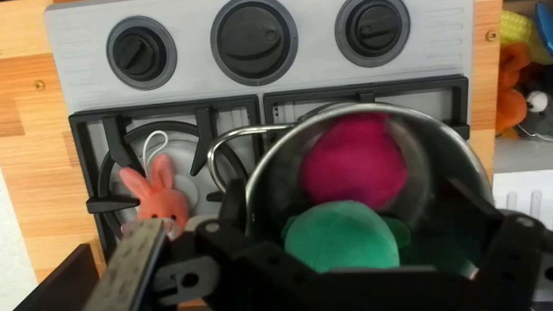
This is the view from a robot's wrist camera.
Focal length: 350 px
Question: How far does the point at (16,3) lie from the point of view of this shot (meters)? Roughly is fine.
Answer: 0.26 m

Question: Can you tell me which is farther away, the magenta toy seen at (355,162) or the point at (48,149)?
Answer: the point at (48,149)

Question: Is the gap between the camera and the point at (538,23) smaller than 0.1 m? True or false?
Answer: false

